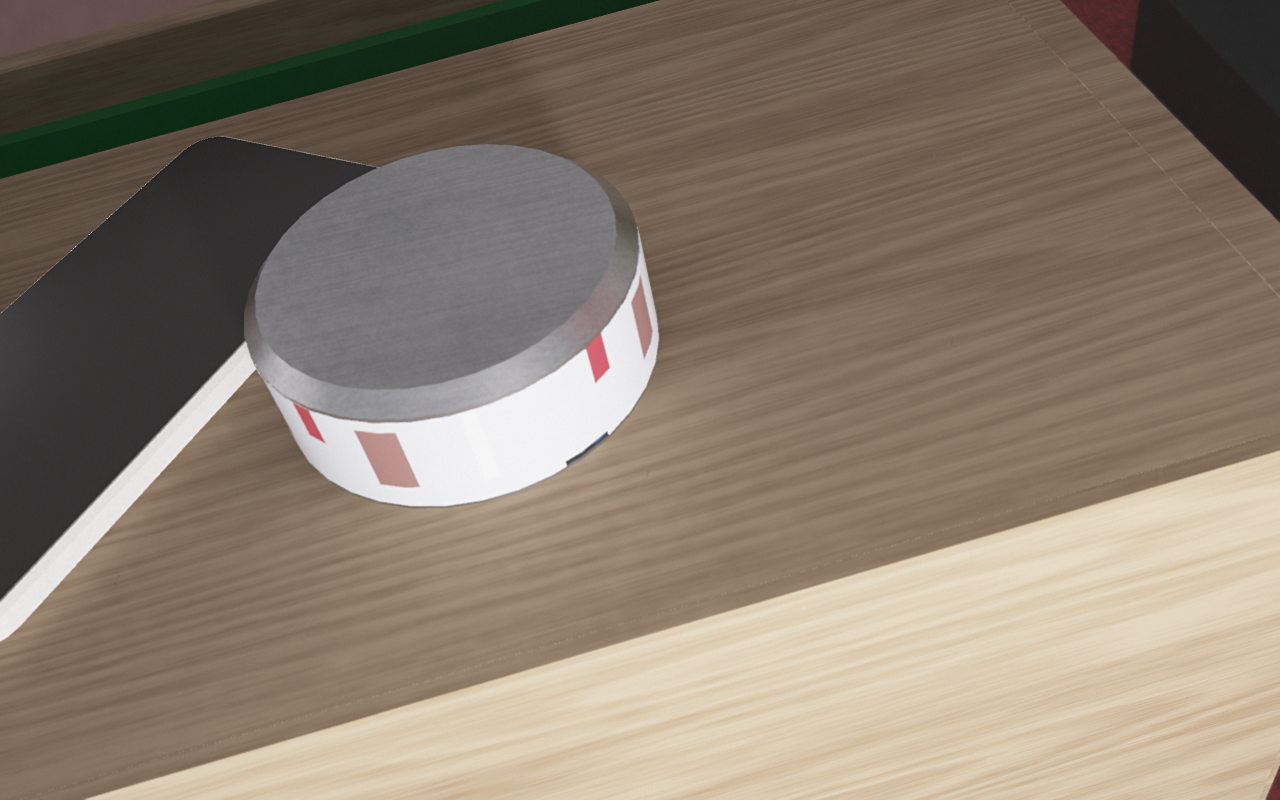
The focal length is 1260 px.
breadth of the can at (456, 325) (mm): 79
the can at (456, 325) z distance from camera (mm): 246
